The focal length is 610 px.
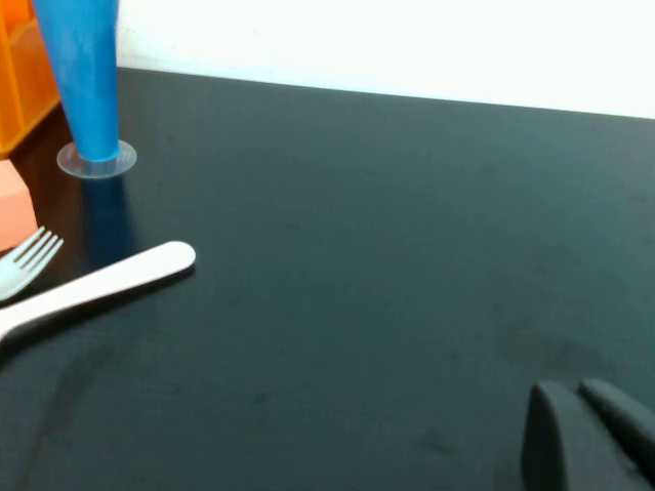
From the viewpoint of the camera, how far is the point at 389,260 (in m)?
0.38

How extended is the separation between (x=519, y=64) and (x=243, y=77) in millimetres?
246

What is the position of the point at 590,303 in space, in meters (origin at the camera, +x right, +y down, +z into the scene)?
(0.157, 0.035, 0.373)

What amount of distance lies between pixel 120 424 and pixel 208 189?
0.584ft

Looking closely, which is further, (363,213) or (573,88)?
(573,88)

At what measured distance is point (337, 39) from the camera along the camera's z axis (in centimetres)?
54.3

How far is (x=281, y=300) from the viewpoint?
1.102 feet

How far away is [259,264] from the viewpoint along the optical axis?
1.164ft

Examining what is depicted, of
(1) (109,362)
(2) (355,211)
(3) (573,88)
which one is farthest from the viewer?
(3) (573,88)

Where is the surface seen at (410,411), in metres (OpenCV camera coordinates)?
(0.040, 0.080, 0.295)

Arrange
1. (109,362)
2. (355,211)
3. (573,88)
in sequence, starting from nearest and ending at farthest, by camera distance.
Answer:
(109,362) → (355,211) → (573,88)

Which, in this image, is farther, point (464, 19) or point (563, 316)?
point (464, 19)

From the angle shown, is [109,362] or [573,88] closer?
[109,362]

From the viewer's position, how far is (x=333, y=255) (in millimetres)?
371

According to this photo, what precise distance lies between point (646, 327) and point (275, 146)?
10.66 inches

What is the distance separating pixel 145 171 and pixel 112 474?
215mm

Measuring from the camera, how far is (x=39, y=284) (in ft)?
1.06

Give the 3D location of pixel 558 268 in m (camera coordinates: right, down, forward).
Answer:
(0.146, 0.014, 0.394)

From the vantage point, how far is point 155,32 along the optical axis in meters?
0.54

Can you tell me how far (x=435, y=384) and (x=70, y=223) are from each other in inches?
8.89

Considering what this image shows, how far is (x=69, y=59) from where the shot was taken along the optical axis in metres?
0.35

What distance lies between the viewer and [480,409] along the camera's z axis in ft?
0.99

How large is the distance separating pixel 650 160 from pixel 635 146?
0.073ft
